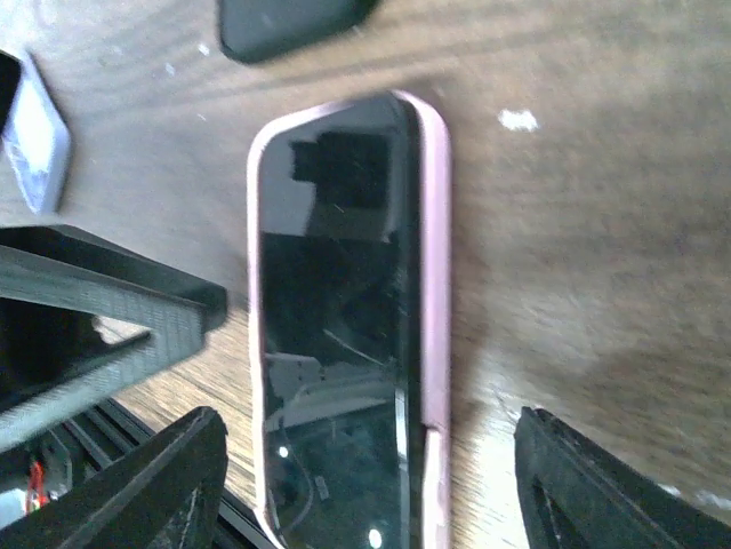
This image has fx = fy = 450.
Roughly how far is the spot at pixel <730, 165> from the spot at pixel <655, 159> in the actual scene?
=> 13 millimeters
Roughly how far is the spot at pixel <171, 182> from the spot at pixel <704, 38> in the actual scene?
=> 217 millimeters
Roughly how far is the spot at pixel <603, 514> from the spot at pixel <214, 418> in the actual scene?
=> 71 millimeters
I need to know which of the spot at pixel <655, 159> and the spot at pixel <138, 304> is farther from the camera.
=> the spot at pixel <138, 304>
Which of the spot at pixel <171, 182> and the spot at pixel <704, 38> is at the front, depth-wise?
=> the spot at pixel <704, 38>
What is the depth value of the spot at pixel <603, 514>?
=> 62 millimeters
please estimate depth for the spot at pixel <730, 165>
=> 85 millimeters
How far away does the spot at pixel <214, 418> sit from the point where this was shot?
=> 91 millimeters
